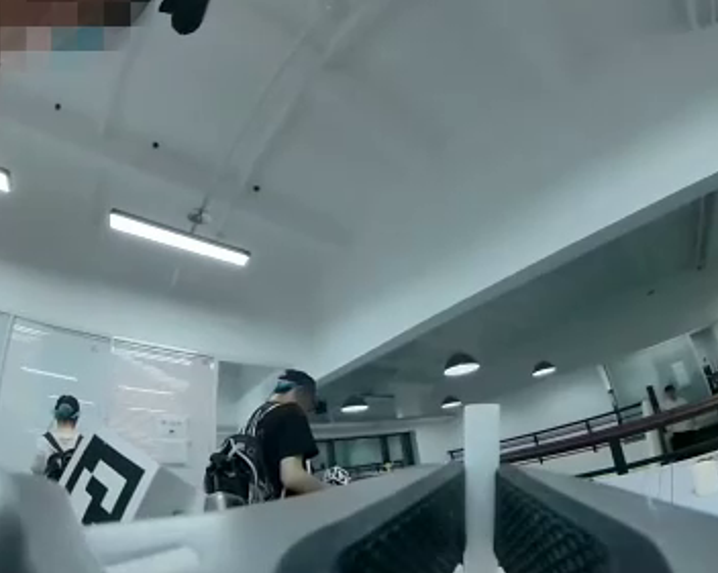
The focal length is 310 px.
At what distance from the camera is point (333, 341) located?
103.72 inches

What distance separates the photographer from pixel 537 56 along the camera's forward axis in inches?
55.38

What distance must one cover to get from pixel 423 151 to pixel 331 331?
1.583 metres

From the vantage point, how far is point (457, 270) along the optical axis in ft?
5.838

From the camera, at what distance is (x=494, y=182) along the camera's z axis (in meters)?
1.712

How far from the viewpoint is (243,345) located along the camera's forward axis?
127.20 inches

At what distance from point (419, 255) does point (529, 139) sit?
1028 millimetres

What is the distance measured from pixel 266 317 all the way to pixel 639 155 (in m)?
3.450

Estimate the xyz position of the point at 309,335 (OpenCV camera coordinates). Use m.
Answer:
(-0.466, 0.441, 2.950)

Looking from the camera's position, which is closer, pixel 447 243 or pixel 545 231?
pixel 545 231

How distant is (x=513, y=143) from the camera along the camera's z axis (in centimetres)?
166.1

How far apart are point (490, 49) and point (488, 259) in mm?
1266

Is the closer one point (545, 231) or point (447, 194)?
point (545, 231)

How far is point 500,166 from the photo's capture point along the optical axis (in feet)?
5.593

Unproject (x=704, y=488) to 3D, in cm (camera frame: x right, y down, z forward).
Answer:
(98.2, 63.1, 41.0)

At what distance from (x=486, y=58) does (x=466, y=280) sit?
1.355 meters

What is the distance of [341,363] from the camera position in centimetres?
248.8

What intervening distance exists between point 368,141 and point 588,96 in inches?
56.73

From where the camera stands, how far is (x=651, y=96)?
1.013m

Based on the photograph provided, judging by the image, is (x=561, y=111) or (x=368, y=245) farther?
(x=368, y=245)

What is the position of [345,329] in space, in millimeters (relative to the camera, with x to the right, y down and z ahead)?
(-111, 336, 2524)
